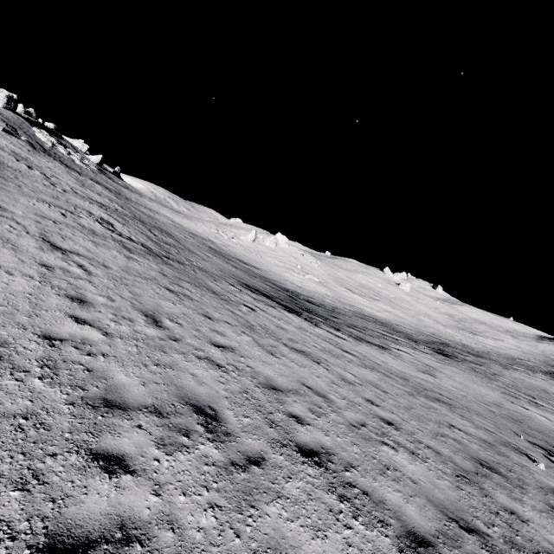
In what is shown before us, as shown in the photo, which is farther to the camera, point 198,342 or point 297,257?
point 297,257

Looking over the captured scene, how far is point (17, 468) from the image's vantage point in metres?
3.34

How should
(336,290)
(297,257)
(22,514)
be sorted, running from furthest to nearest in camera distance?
1. (297,257)
2. (336,290)
3. (22,514)

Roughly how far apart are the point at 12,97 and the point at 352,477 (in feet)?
186

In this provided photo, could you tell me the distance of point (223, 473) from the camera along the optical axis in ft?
14.7

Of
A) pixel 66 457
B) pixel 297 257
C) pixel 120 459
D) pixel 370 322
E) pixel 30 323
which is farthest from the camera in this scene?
pixel 297 257

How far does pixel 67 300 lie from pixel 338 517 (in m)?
7.84

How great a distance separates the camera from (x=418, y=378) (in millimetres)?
15648

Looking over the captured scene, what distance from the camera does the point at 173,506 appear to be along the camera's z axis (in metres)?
3.67

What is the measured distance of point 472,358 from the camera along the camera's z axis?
110ft

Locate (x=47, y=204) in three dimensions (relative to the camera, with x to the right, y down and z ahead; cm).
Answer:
(-1243, -391, 1498)

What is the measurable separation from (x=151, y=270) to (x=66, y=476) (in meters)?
10.3

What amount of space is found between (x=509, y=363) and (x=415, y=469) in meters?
49.0

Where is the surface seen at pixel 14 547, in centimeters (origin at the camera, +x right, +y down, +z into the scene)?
(-257, 265, 271)

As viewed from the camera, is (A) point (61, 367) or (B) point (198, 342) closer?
(A) point (61, 367)

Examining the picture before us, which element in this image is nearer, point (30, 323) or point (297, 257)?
point (30, 323)

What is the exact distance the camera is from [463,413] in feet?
41.8

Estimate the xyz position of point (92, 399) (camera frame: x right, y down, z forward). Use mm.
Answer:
(-3164, 2097, 4742)

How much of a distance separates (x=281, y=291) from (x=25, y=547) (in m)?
24.0

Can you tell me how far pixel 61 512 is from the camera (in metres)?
3.12

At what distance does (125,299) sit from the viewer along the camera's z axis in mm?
8836

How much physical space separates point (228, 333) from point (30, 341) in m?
5.58

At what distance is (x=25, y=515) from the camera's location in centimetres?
297
